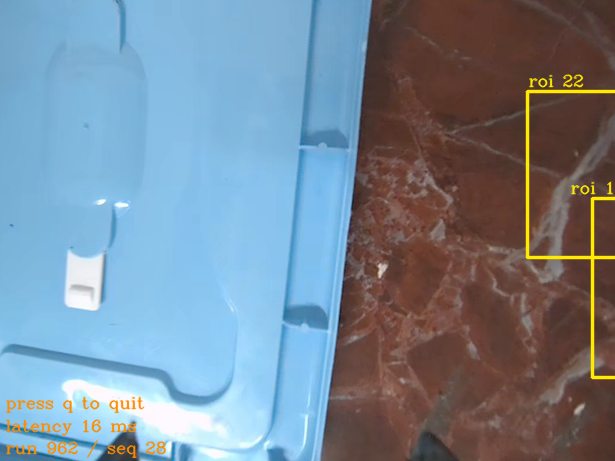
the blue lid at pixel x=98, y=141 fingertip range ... 0.152 metres.
